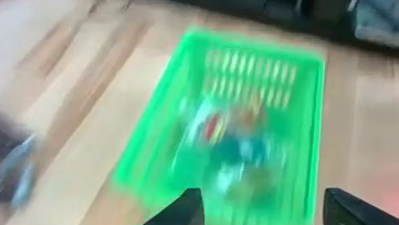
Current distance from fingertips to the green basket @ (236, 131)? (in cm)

16.6

